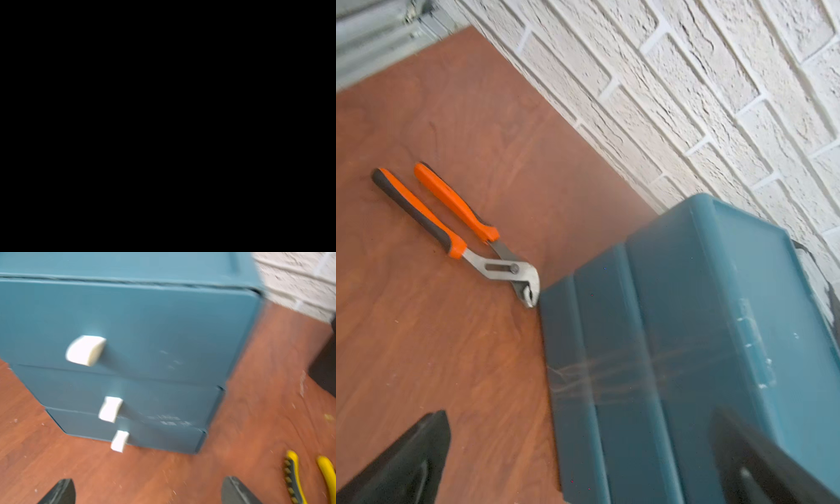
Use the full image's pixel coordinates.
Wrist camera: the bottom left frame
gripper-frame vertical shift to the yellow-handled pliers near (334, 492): Down: 12.4 cm.
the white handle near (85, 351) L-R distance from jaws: Left: 4.0 cm.
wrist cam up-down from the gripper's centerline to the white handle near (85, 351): Up: 4.7 cm.
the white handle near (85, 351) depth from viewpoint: 11.9 cm.
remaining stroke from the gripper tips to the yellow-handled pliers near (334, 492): 8.9 cm.
